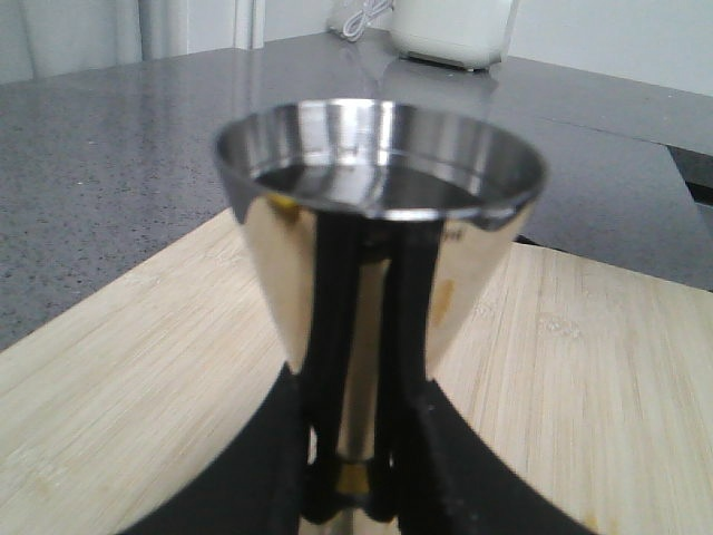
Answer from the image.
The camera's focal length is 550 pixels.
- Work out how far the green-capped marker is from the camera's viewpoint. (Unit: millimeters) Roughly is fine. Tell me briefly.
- I can't spot any green-capped marker.
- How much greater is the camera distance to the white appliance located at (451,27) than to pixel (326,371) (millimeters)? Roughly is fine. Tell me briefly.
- Estimated 857 millimetres.
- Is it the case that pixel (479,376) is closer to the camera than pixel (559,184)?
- Yes.
